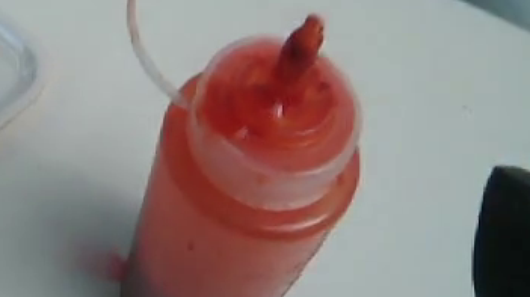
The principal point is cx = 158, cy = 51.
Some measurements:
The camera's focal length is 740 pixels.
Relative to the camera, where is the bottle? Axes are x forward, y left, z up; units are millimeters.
(230, -29, -41)

